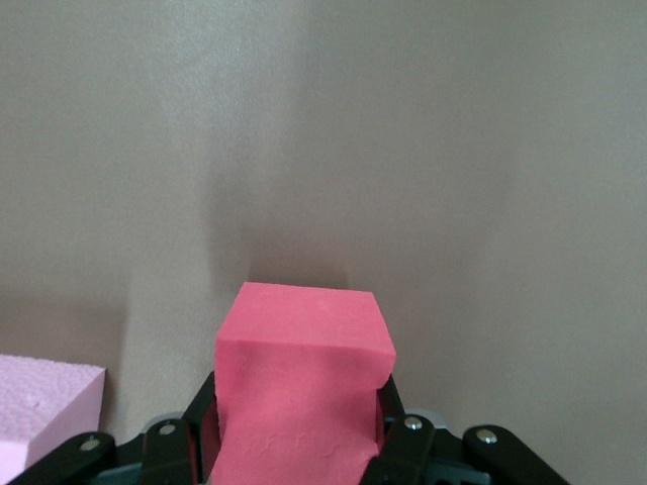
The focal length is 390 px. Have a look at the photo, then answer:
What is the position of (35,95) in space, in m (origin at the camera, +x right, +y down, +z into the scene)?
(-0.125, -0.064, 0.167)

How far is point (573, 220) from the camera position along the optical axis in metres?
0.204

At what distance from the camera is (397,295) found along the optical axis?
0.655 feet

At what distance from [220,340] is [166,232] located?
0.080 metres

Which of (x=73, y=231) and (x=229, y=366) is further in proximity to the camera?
(x=73, y=231)

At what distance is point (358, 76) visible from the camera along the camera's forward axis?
18.1cm

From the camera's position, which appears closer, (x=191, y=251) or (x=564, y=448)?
(x=191, y=251)

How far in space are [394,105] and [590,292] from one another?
148 millimetres

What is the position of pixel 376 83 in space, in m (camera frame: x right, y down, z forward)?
(0.024, -0.075, 0.183)

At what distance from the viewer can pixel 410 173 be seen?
19.1cm

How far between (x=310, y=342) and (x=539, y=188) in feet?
0.486

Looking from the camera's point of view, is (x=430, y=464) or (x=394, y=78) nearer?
(x=430, y=464)

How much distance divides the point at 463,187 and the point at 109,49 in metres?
0.174

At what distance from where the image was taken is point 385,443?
10.4 cm

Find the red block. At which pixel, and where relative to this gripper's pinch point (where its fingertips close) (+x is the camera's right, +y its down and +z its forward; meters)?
[303,344], offset (0.004, -0.028, -0.039)

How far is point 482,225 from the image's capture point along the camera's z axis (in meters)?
0.200

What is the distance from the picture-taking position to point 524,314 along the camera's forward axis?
0.690ft

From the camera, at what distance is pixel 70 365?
18.3cm
